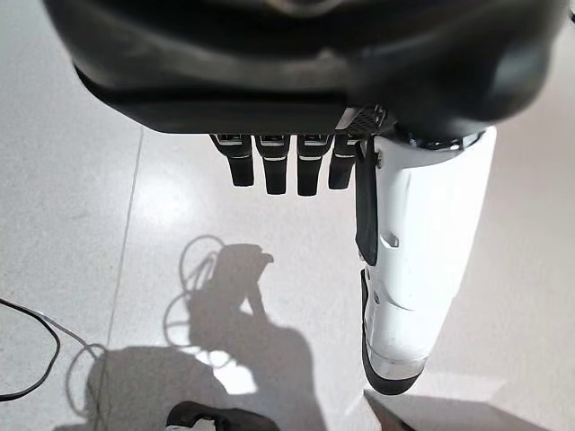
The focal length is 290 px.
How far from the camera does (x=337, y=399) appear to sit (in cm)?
50.1

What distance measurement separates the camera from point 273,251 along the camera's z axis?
1.911 ft

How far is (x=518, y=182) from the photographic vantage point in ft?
2.513

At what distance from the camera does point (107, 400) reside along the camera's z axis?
44.7 cm

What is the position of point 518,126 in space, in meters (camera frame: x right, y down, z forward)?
(0.646, -0.247, 0.840)

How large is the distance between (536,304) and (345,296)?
0.447 meters

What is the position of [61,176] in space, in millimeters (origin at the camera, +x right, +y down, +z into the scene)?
(-449, -68, 561)

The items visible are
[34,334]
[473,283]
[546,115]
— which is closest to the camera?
[34,334]

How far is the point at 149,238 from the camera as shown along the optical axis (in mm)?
546

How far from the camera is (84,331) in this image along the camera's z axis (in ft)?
1.556

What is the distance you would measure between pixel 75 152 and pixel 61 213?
0.426 feet

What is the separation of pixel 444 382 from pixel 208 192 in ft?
1.921

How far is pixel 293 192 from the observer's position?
64.3 centimetres

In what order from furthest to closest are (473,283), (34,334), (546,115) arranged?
(546,115) → (473,283) → (34,334)

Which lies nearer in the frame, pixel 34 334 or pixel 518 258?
pixel 34 334

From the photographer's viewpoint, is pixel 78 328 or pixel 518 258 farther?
pixel 518 258

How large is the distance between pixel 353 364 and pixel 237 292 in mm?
247

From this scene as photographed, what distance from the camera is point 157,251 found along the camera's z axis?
540mm

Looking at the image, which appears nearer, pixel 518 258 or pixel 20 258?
pixel 20 258

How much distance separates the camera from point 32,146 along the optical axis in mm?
572

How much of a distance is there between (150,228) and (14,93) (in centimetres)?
42.1

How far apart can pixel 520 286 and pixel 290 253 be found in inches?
20.90

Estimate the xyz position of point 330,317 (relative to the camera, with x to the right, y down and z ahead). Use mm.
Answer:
(66, 201, 554)
